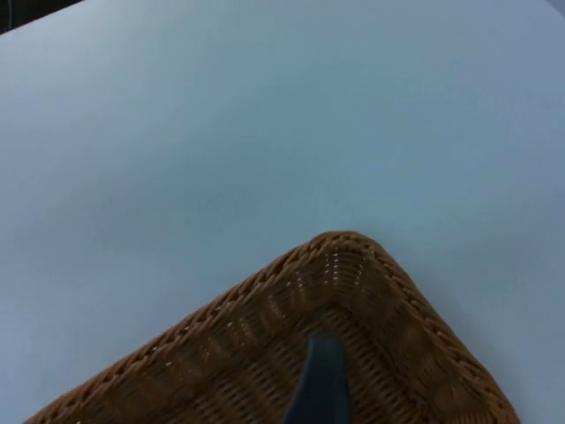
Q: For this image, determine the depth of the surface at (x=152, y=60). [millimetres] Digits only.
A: 541
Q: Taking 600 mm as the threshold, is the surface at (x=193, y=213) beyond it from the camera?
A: no
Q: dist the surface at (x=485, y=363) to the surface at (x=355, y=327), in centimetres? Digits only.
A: 9.9
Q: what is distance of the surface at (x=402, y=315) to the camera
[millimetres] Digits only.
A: 373
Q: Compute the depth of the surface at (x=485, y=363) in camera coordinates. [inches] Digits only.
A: 15.8
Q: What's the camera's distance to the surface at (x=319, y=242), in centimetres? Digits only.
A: 38.2
